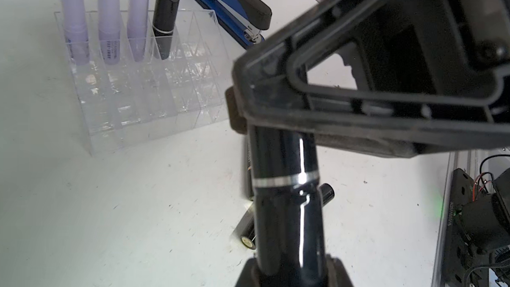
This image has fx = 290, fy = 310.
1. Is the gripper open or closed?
It looks mostly closed, around a shiny black cylindrical object.
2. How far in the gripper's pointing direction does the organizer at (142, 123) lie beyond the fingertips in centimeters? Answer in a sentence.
Measured along the approach axis, the fingertips are short of the organizer at (142, 123) by 19.6 centimeters.
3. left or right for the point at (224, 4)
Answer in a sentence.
Relative to my fingers, the point at (224, 4) is on my left.
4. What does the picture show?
A black gripper reaches over a white surface with a shiny black cylindrical object with a silver band, a clear compartmented holder containing purple sticks and a dark one, and a few other items.
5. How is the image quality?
The scene is brightly lit, but the image is somewhat soft and low in resolution.
